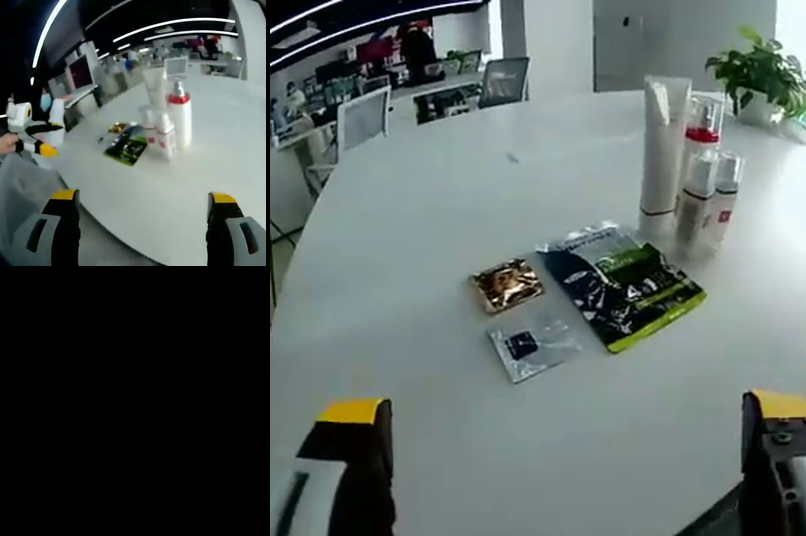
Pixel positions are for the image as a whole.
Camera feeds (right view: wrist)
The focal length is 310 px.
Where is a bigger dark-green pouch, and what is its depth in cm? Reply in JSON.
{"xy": [623, 284], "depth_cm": 29.6}
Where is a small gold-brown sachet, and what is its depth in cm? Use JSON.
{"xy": [509, 284], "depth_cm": 30.5}
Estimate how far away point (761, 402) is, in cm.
7.9
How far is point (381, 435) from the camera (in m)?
0.071
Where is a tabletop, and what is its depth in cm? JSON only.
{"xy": [386, 258], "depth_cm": 34.9}
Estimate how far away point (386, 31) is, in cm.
278.6
